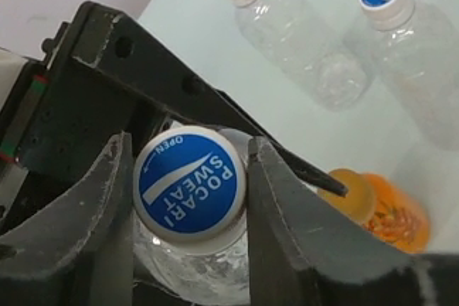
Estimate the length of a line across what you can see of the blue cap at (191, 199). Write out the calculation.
Real span: about 2.7 cm
Endpoints: (191, 126), (191, 242)
Apparent span = 242 - 126 = 116 px
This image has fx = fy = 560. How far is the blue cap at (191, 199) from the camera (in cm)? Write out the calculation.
Distance from the camera = focal length * real span / apparent span = 560 * 2.7 / 116 = 13.0 cm
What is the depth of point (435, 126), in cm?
46.3
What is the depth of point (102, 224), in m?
0.087
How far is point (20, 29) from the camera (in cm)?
85.0
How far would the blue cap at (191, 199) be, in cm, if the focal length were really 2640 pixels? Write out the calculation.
Distance from the camera = focal length * real span / apparent span = 2640 * 2.7 / 116 = 61.4 cm
